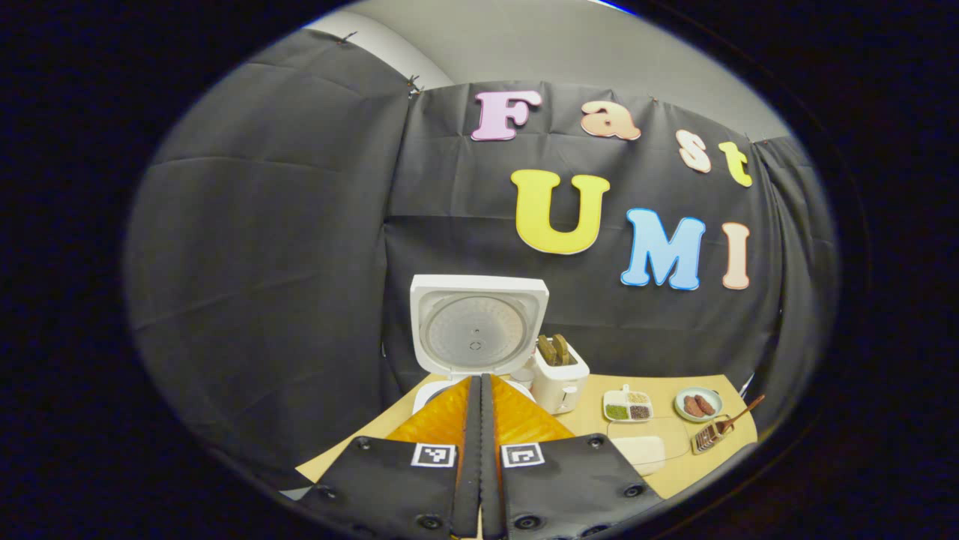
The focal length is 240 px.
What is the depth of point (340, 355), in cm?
75.6
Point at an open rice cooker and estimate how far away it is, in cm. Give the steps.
Location: (477, 334)
Edges: (413, 343), (536, 343)
Size in pixels = 536 - 413 = 123 px
Actual size ~ 25.2 cm
Distance = focal length * actual size / size in pixels = 240 * 25.2 / 123 = 49.2 cm
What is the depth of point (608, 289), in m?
0.794
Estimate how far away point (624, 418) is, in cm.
48.3
